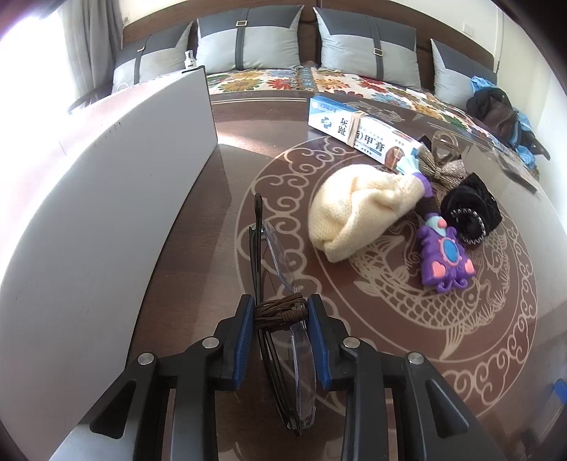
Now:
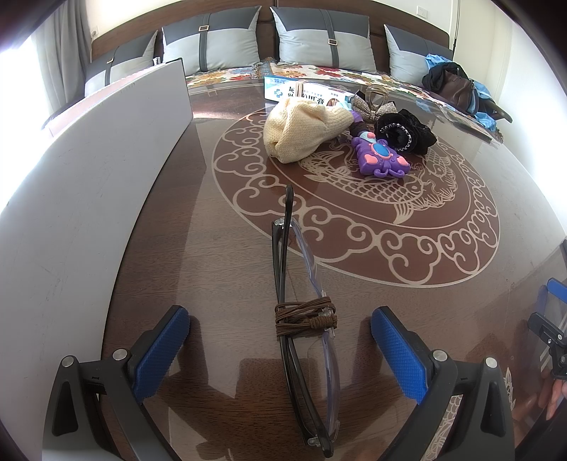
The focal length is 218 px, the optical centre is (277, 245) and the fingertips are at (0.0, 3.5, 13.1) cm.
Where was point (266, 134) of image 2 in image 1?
[314, 226]
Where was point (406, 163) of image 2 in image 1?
[472, 267]
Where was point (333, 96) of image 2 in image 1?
[398, 144]
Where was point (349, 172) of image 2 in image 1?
[407, 277]
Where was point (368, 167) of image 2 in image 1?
[432, 282]
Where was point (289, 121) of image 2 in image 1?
[354, 219]
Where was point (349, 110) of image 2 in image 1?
[418, 174]
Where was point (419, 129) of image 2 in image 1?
[488, 208]
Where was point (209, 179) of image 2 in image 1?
[231, 271]
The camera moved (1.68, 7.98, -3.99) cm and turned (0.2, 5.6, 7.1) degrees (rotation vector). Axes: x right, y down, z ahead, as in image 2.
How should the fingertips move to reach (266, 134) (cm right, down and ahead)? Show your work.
Same point in image 1: (314, 226)
Lens distortion: too large to triangulate
Depth by eye ≈ 16.7 cm
Right of the camera ≈ -1.0 cm
Down from the camera ≈ -9.3 cm
From the fingertips = (right, down, depth) − fingertips = (-1.0, -9.3, 16.7) − (0.0, 3.5, 13.1) = (-1.0, -12.8, 3.6) cm
Between the fingers? no
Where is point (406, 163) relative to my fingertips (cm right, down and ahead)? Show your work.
Same point in image 1: (472, 267)
Lens distortion: too large to triangulate
Depth by eye ≈ 17.0 cm
Right of the camera ≈ 12.3 cm
Down from the camera ≈ -7.8 cm
From the fingertips = (right, down, depth) − fingertips = (12.3, -7.8, 17.0) − (0.0, 3.5, 13.1) = (12.3, -11.3, 3.9) cm
Between the fingers? no
